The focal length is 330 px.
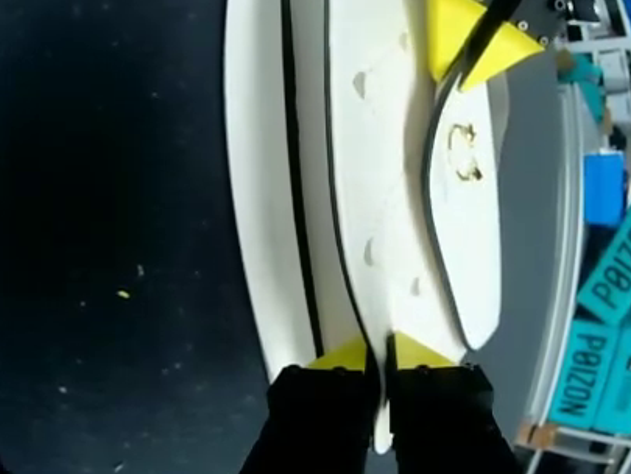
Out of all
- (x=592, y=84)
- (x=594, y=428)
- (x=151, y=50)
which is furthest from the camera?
(x=592, y=84)

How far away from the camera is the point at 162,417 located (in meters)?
0.11

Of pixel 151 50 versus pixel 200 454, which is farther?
pixel 200 454

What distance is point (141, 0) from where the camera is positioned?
0.281ft

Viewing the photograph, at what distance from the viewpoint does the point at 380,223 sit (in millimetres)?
101

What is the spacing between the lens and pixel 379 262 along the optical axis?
10.1 cm

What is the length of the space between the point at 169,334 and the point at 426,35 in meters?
0.15

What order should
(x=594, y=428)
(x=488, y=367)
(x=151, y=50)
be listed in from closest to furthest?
(x=151, y=50) → (x=488, y=367) → (x=594, y=428)

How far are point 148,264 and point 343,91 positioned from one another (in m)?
0.09

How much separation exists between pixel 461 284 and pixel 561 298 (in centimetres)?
80.7

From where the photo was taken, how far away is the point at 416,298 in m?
0.12

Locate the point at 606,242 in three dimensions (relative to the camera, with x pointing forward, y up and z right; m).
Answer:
(0.631, -0.033, 0.767)

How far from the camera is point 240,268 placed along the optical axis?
0.13m

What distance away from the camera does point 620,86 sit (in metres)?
1.50

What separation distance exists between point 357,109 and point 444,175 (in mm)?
54

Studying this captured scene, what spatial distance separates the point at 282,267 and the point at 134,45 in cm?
10.1

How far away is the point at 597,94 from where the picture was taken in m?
1.35

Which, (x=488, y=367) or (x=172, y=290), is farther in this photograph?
(x=488, y=367)

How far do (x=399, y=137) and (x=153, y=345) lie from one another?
0.12 metres

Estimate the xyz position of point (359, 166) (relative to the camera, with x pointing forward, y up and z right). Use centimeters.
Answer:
(9.1, 2.0, 1.2)

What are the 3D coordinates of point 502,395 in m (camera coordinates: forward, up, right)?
(0.340, -0.211, 0.227)

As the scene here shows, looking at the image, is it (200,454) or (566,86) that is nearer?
(200,454)

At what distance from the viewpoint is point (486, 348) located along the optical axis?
279mm
